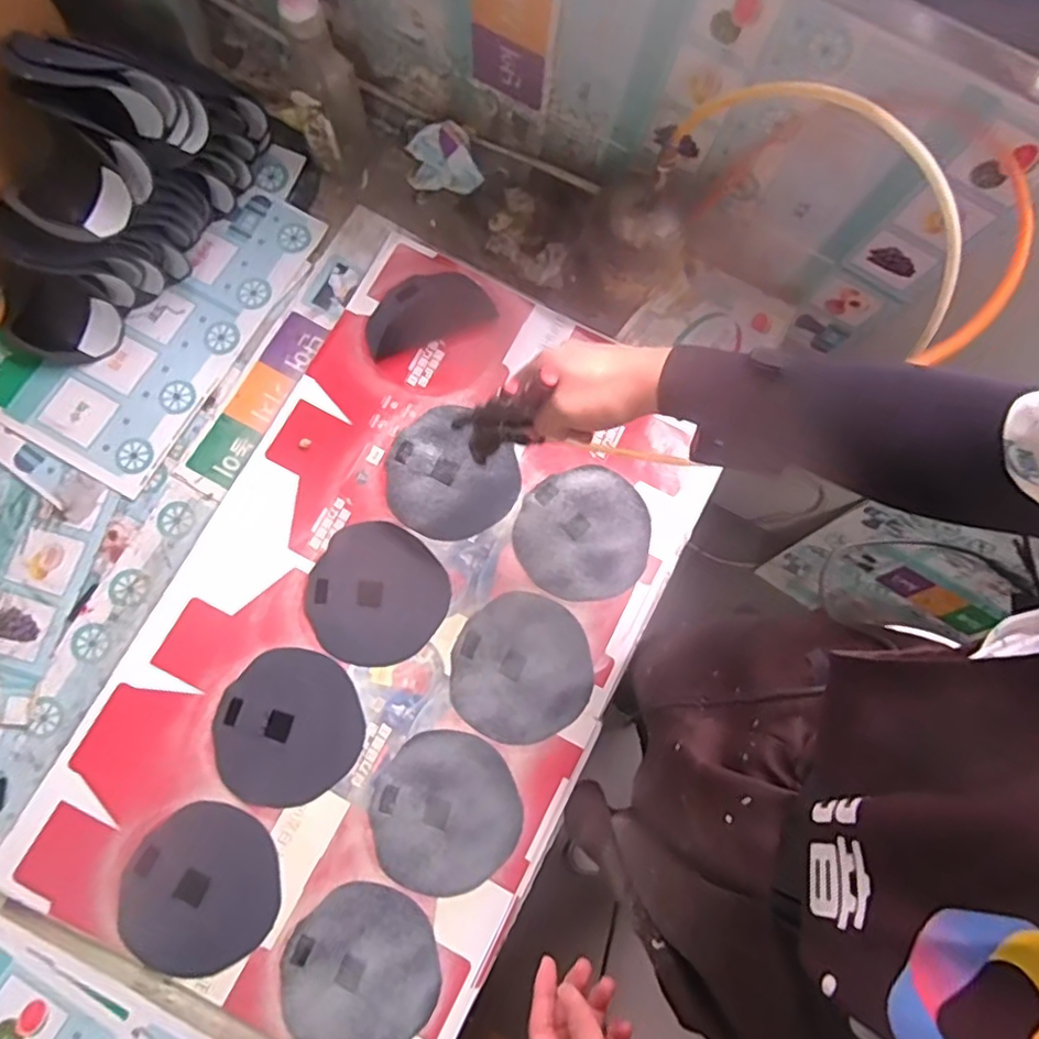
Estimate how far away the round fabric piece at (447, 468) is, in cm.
72.3
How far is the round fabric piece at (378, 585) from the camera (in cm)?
69.0
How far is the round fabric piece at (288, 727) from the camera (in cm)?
66.6
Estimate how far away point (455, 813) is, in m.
0.654
